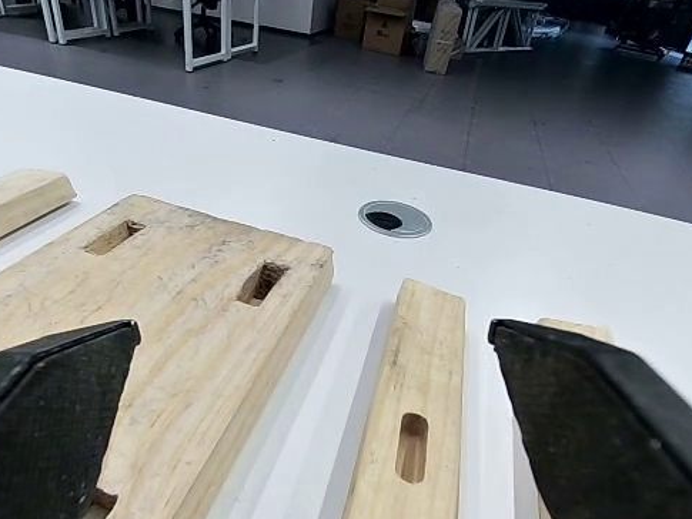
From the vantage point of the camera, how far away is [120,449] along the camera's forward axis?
0.432ft

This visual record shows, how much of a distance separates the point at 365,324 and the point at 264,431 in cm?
8.8

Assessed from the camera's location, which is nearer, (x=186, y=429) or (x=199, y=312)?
(x=186, y=429)

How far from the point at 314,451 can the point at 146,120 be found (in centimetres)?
39.5

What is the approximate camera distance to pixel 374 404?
0.17 metres

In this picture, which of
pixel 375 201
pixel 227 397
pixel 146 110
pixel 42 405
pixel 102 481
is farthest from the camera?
pixel 146 110

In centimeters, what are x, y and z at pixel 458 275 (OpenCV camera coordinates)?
(7.5, 1.2, 29.4)

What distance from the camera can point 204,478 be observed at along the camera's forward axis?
13.5 cm

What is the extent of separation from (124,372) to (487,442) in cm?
16.0

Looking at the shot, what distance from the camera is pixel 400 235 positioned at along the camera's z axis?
0.33 meters

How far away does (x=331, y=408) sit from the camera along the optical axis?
0.19 meters

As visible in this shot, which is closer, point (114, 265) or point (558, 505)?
point (558, 505)

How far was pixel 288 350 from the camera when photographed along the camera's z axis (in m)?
0.20

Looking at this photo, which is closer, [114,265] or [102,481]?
[102,481]

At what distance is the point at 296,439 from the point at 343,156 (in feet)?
1.04

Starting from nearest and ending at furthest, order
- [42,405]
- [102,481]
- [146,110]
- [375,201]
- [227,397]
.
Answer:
[42,405] → [102,481] → [227,397] → [375,201] → [146,110]

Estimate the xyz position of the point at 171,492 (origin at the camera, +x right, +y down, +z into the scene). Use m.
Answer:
(-0.053, 0.071, 0.123)

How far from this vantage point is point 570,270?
321mm

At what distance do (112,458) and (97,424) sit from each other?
2.67 inches

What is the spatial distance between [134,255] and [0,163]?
0.21m

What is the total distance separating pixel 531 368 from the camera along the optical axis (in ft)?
0.27

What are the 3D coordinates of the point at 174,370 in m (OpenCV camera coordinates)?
(-0.067, 0.043, 0.161)

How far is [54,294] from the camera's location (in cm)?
18.5
